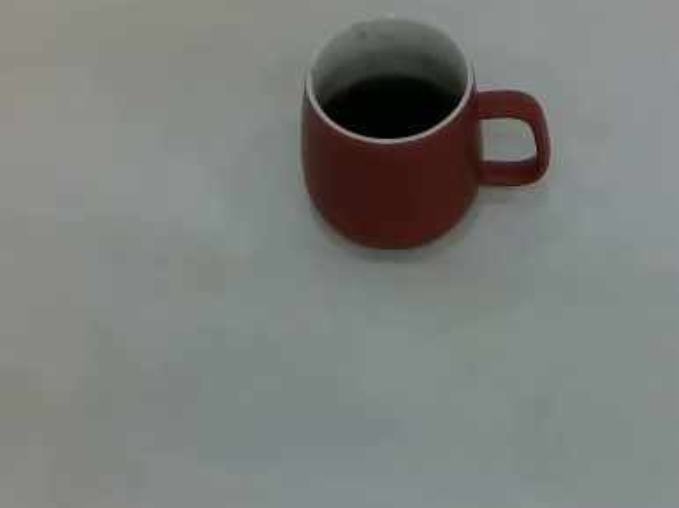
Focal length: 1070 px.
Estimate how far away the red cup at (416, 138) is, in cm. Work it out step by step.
Real size ≈ 10.7 cm
Edges: (351, 26), (462, 216)
Apparent size = sqrt((462 - 351)^2 + (216 - 26)^2) = 220 px
Depth = focal length * real size / apparent size = 1070 * 10.7 / 220 = 52.0 cm
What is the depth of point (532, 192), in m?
0.579
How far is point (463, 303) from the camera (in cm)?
54.4
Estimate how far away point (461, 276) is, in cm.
55.2
